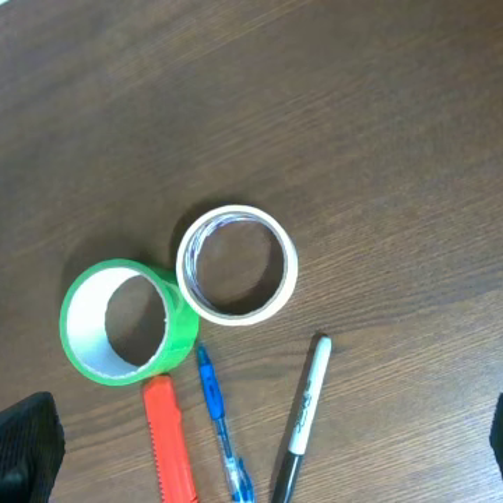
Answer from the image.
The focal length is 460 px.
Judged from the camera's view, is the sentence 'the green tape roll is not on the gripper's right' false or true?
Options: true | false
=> true
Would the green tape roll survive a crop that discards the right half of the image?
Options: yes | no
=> yes
